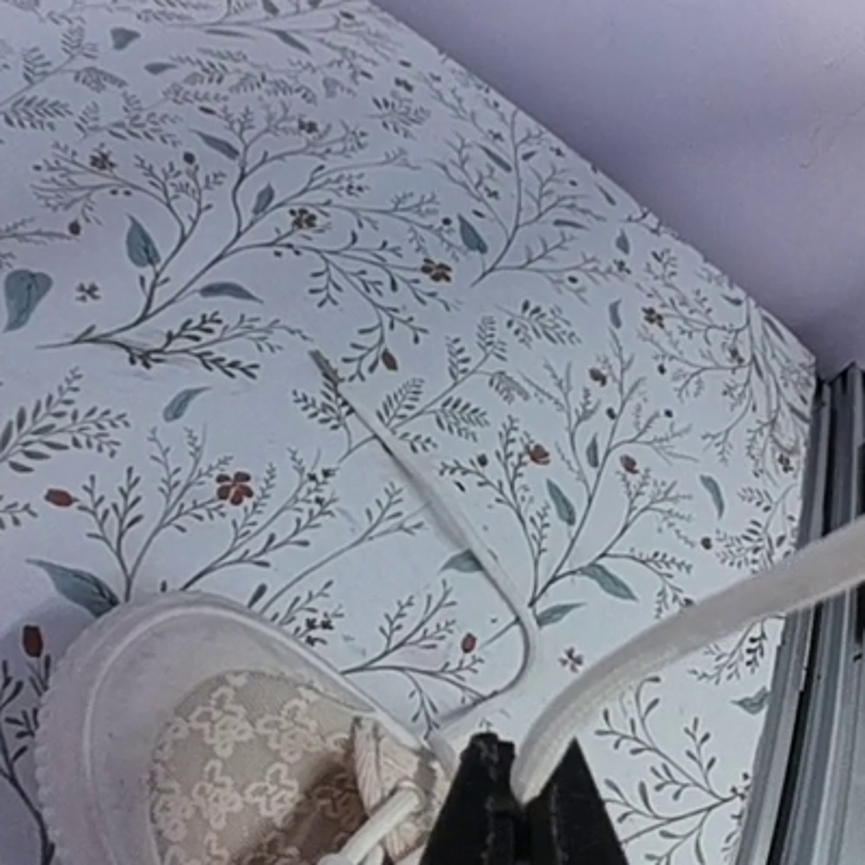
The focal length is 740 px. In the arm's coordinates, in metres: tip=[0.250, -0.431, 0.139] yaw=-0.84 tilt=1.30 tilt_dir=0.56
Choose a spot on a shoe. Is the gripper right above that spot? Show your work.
Shoe: at (221, 777)
Going straight down, the gripper lands at: (343, 837)
Error right in the picture ≈ -0.026 m
Error up in the picture ≈ 0.011 m
Picture right, in the arm's axes = (cos(yaw), sin(yaw)) = (cos(-0.84), sin(-0.84)) = (0.667, -0.745)
Picture up, in the arm's axes = (-sin(yaw), cos(yaw)) = (0.745, 0.667)
Move = error right × picture right + error up × picture up = -0.026 × (0.667, -0.745) + 0.011 × (0.745, 0.667) = (-0.009, 0.027) m
Target = tip + move = (0.250, -0.431) + (-0.009, 0.027) = (0.241, -0.404) m
Length of the move = √((-0.009)² + 0.027²) = 0.028 m
Lined up (within 0.02 m)? 0.028 ≥ 0.02, so no
